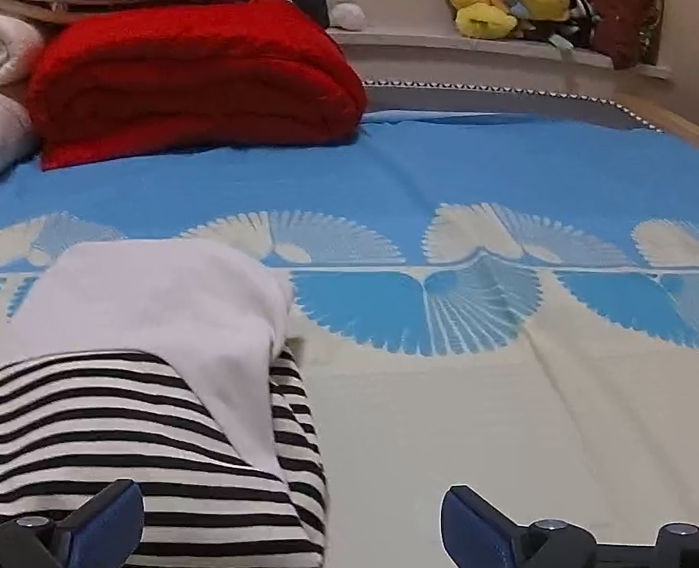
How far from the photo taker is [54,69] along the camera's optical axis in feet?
2.731

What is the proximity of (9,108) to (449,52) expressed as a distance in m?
1.038

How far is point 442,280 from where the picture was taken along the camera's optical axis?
60.3 centimetres

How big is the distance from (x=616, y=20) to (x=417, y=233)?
119.8 centimetres

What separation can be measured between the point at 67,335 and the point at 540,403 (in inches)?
13.71

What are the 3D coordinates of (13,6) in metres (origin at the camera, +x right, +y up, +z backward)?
(-0.582, 0.522, -0.859)

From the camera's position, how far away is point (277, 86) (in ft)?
3.046

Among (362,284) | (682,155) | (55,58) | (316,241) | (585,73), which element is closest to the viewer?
(362,284)

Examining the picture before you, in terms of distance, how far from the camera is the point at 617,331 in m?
0.531

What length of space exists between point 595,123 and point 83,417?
1.274 m

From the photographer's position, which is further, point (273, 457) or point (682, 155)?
point (682, 155)

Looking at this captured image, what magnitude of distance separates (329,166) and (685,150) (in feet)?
2.648

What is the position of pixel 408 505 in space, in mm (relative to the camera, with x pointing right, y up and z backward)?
(38, -136, -349)

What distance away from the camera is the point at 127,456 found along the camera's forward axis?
0.945 ft

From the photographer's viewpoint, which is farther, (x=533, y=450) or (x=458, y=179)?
(x=458, y=179)

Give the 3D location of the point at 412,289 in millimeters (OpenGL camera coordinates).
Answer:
(62, -5, -585)

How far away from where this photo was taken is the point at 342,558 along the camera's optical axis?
0.312 metres

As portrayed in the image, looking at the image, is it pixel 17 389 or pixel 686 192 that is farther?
pixel 686 192

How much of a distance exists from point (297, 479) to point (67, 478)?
0.429 feet

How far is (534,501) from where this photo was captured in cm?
35.2

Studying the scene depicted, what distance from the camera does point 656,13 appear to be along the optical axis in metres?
1.368

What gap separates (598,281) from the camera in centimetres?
61.7

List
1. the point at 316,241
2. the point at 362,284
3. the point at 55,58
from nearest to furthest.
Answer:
the point at 362,284
the point at 316,241
the point at 55,58
